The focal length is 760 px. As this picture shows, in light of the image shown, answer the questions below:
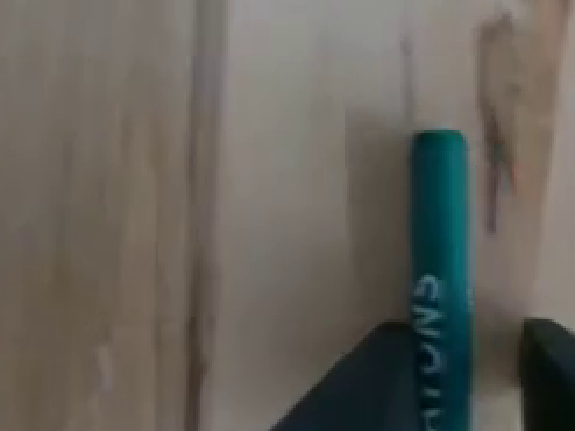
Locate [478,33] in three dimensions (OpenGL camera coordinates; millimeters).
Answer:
(24, 23, -93)

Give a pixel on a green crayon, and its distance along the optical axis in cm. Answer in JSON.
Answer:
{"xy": [438, 262], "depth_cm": 9.2}

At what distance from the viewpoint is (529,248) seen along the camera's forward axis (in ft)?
0.32

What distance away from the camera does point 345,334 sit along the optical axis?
9.7cm

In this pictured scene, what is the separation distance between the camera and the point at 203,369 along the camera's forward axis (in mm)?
98

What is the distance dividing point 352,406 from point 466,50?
0.05m

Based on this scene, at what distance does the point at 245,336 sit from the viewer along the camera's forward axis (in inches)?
3.84

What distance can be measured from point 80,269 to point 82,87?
0.87 inches

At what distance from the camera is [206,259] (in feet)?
0.32

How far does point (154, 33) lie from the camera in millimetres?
94

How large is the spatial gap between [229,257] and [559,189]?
0.04m

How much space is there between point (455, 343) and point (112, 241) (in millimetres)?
44

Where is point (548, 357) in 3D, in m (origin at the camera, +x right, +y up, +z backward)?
(0.031, -0.017, -0.085)

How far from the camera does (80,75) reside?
94 mm

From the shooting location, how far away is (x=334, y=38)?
0.307ft
